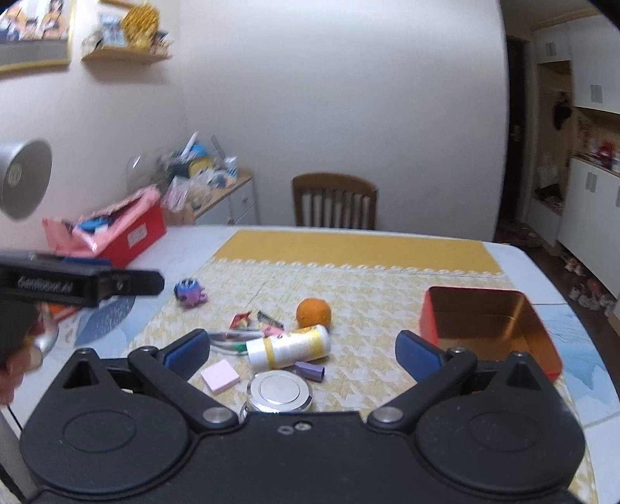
I want to know how far the open red tin box @ <489, 328> is from the camera. (in millimetres) A rough figure will do.
Answer:
401
I want the one farther from the camera, the purple toy @ <190, 293> or the spot at pixel <521, 143>.
Answer:
spot at pixel <521, 143>
Report the depth value at the round silver tin @ <279, 392>. (in millimetres) A rough figure will do.
Answer:
303
Is the spot at pixel <275, 231> nearer the camera than the wooden chair @ <335, 200>, or is it the reverse?
Answer:
spot at pixel <275, 231>
What's nearer the camera in this picture, the spot at pixel <87, 254> or the purple cap @ <310, 370>?
Answer:
purple cap @ <310, 370>
